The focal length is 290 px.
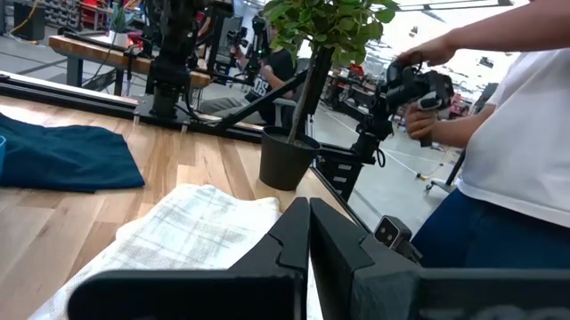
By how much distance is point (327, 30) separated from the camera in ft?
1.539

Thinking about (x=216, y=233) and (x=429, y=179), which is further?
(x=429, y=179)

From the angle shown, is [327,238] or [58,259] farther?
[58,259]

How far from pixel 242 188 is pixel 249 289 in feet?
1.653

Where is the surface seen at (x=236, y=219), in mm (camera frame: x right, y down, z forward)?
(-69, 78, 397)

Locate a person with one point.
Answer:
(522,133)

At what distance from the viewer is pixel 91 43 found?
5.281 ft

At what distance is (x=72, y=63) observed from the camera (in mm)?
1563

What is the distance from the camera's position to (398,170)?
14.830ft

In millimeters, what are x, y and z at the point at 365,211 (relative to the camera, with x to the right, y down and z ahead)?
(767, 472, 2807)

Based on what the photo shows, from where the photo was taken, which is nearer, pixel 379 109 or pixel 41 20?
pixel 379 109

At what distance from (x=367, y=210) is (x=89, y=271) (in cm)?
276.6

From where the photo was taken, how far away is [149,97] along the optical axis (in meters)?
0.763

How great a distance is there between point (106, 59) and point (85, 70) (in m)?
0.321

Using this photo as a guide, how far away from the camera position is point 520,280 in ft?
0.117

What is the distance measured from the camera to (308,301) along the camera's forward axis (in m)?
0.310

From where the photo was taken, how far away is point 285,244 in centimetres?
6.9

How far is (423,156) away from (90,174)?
5545mm
